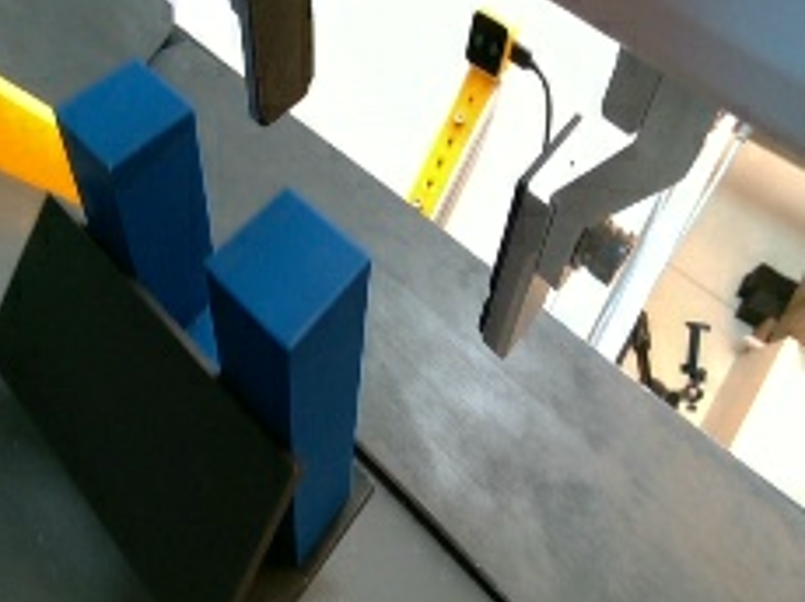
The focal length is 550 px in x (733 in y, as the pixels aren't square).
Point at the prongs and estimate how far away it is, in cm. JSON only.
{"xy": [295, 344], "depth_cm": 12.6}
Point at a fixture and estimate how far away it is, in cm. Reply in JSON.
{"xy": [103, 449], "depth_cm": 16.8}
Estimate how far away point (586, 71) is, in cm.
56.0
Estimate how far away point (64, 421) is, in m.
0.175
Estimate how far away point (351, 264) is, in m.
0.138
